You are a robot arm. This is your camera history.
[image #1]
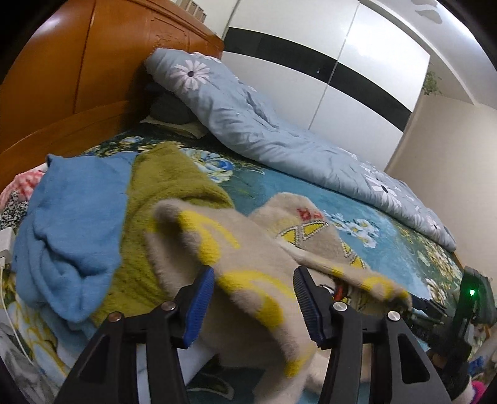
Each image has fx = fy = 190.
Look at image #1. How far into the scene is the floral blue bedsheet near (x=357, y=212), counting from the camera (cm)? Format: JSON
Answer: {"estimate_cm": 59.9}
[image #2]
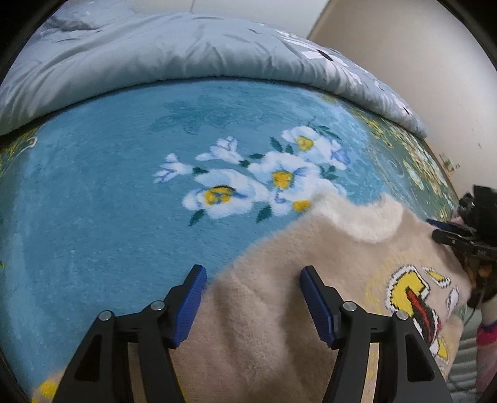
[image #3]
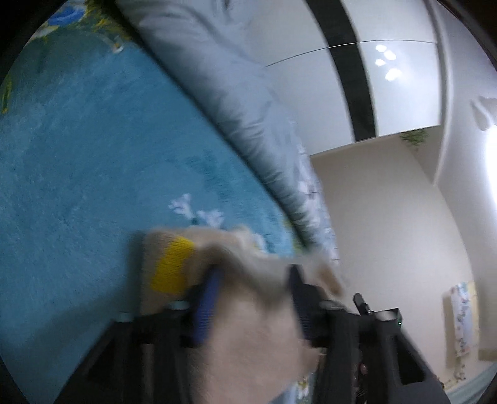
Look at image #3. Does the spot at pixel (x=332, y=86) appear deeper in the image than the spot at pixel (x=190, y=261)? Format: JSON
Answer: {"estimate": true}
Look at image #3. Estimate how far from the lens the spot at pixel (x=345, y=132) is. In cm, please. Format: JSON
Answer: {"estimate_cm": 162.5}
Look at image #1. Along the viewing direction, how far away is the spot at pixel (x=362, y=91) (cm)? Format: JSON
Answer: {"estimate_cm": 136.7}
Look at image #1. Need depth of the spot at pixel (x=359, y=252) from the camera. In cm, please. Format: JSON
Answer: {"estimate_cm": 41.0}
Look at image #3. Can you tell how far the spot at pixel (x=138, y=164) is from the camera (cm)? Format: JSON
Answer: {"estimate_cm": 14.4}
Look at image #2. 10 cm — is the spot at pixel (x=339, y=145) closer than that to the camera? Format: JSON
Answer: {"estimate": false}
